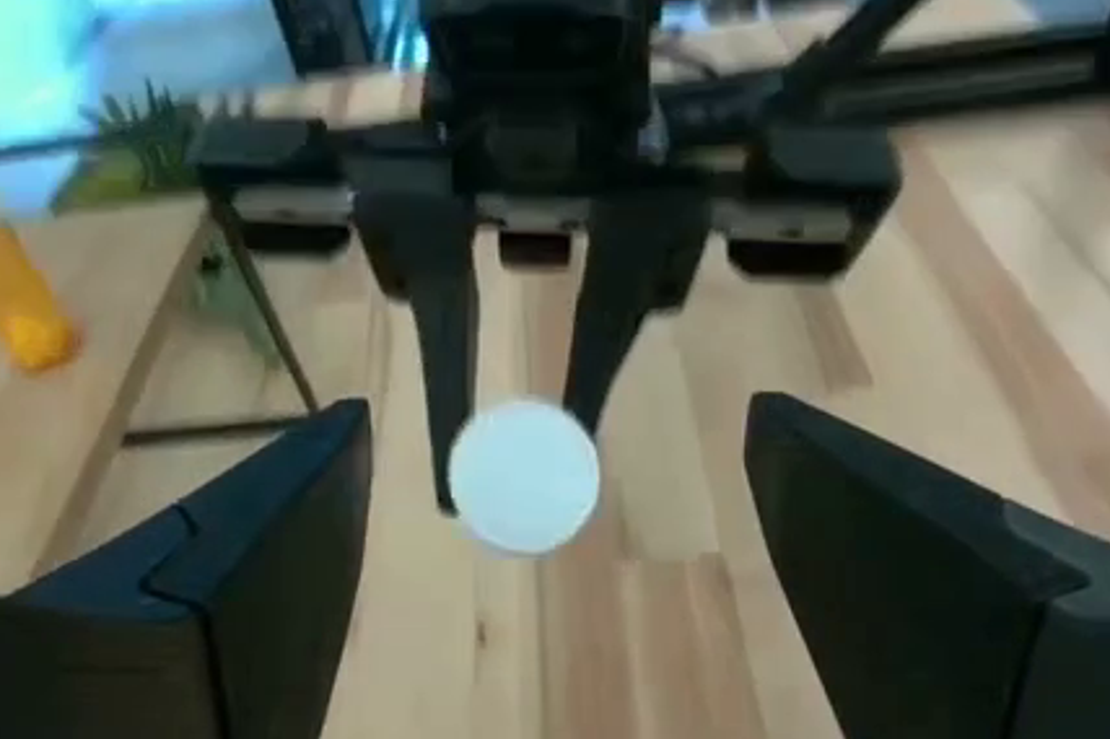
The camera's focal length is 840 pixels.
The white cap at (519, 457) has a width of 2.7 cm.
